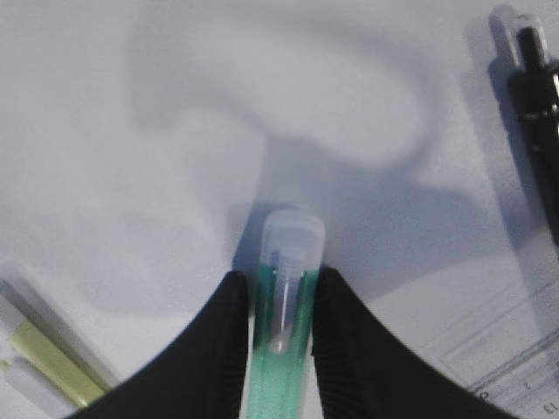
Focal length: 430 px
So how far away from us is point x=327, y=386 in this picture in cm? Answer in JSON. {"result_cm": 9.7}
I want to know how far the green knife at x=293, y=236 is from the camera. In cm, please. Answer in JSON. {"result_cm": 10.6}
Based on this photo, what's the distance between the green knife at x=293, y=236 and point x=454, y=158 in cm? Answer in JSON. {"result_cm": 4.4}
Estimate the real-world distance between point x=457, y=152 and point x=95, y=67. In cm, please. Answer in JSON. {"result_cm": 9.0}
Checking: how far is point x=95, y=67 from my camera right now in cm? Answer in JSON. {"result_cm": 10.5}
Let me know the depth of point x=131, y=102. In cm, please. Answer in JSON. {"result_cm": 10.7}
